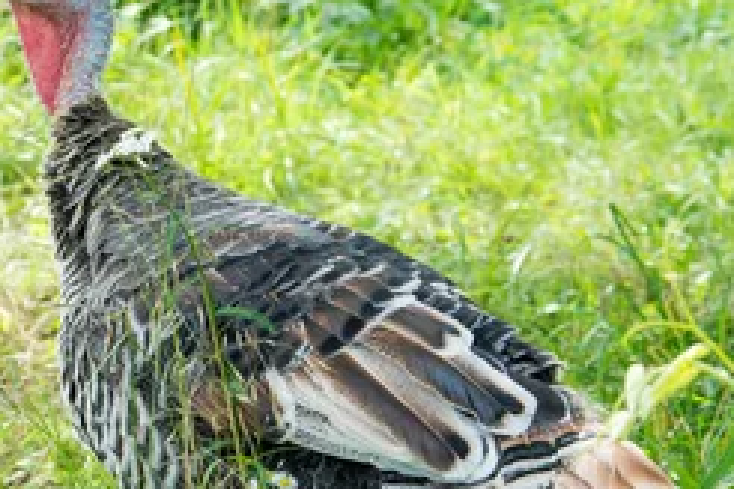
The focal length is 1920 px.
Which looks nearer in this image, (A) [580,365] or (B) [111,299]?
(B) [111,299]

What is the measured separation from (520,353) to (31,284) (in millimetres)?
2086

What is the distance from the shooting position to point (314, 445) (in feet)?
10.6

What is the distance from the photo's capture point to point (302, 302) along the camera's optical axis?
134 inches

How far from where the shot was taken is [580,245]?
531 centimetres

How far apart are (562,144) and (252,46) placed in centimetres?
112

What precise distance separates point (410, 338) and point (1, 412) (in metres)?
1.53

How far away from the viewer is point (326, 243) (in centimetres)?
362

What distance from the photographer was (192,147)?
5741mm

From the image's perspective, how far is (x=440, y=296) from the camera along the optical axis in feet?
11.4

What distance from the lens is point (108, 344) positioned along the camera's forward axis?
361 centimetres

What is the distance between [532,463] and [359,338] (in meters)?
0.40

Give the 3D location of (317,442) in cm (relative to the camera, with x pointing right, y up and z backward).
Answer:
(-8, -33, -324)

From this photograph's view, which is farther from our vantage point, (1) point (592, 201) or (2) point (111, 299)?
(1) point (592, 201)

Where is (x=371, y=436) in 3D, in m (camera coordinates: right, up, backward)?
(0.01, -0.32, -3.17)

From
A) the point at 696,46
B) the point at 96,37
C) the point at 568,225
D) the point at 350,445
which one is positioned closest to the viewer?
the point at 350,445

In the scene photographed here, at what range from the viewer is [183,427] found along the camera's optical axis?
3367mm

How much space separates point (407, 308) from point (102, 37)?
1.36m

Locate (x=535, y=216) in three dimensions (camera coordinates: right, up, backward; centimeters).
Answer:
(49, 8, -566)

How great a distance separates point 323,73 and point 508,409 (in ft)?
11.0

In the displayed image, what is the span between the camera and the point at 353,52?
22.8ft

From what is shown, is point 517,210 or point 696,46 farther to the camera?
point 696,46

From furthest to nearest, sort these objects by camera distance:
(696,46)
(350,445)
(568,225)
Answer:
1. (696,46)
2. (568,225)
3. (350,445)
